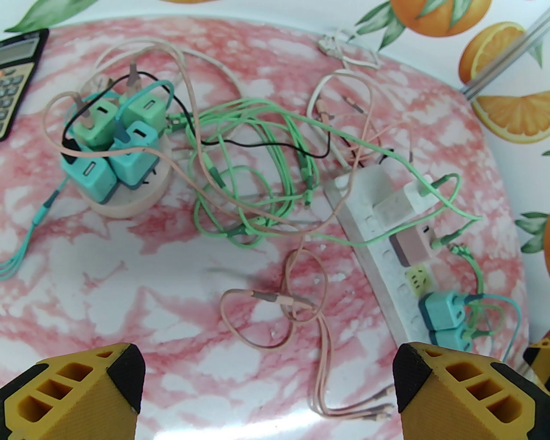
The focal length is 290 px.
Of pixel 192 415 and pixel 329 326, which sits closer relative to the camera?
pixel 192 415

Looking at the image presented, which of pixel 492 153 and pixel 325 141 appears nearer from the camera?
pixel 325 141

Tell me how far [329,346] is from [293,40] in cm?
45.2

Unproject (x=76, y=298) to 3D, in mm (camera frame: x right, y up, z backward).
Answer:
(-173, -70, -213)

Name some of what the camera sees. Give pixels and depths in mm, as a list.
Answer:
- pink plug (415, 246): 264 mm
- white socket strip (365, 215): 296 mm

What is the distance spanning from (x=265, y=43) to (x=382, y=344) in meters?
0.449

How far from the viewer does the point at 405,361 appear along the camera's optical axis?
8.3 cm

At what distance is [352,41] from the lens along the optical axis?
0.476m

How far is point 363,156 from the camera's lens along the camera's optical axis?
0.362m

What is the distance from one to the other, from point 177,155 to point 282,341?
0.213 metres

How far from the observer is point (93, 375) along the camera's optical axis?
0.201 feet

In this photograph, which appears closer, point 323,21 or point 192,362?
point 192,362

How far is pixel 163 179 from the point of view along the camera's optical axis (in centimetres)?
24.7

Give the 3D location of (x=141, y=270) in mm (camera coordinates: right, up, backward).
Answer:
(-113, -44, -242)

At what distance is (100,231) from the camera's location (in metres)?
0.239

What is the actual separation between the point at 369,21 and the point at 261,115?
352mm

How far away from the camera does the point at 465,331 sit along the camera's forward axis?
9.49 inches

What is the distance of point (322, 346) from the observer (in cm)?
26.4
